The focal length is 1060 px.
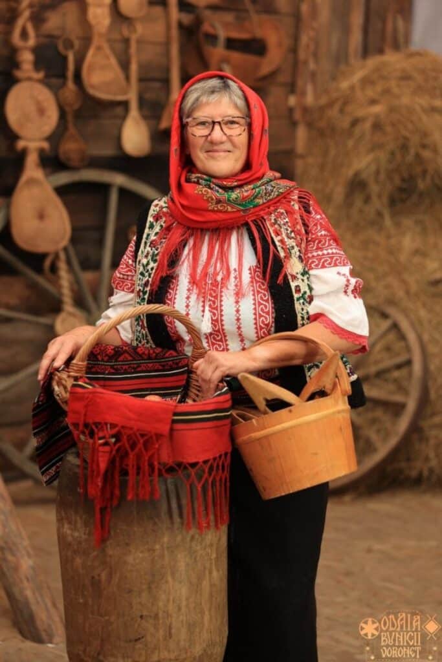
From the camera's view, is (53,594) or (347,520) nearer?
(53,594)

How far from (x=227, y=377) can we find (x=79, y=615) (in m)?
0.55

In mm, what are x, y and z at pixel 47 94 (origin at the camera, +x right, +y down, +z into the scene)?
(-663, -904, 4070)

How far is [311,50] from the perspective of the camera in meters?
4.84

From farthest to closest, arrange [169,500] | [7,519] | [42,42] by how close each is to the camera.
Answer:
[42,42] > [7,519] > [169,500]

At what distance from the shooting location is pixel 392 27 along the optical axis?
567 centimetres

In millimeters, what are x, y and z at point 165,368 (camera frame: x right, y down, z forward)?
(-110, 74, 2121)

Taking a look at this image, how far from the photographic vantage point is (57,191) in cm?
434

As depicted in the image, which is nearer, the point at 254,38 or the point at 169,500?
the point at 169,500

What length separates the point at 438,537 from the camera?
3994 millimetres

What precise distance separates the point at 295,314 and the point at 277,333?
0.26 feet

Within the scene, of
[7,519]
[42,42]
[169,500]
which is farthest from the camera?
[42,42]

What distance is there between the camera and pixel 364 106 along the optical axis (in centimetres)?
480

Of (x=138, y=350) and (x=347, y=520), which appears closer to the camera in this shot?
(x=138, y=350)

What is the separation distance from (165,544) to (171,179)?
76cm

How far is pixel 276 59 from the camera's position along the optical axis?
4586mm

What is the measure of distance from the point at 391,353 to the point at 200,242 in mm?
2379

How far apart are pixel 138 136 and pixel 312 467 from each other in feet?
8.81

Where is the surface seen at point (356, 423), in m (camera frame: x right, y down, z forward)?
(0.57, 0.38, 4.43)

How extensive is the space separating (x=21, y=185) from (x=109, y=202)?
43 centimetres

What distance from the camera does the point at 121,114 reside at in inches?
173

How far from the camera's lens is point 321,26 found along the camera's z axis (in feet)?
16.8

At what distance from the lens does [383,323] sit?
14.7 feet
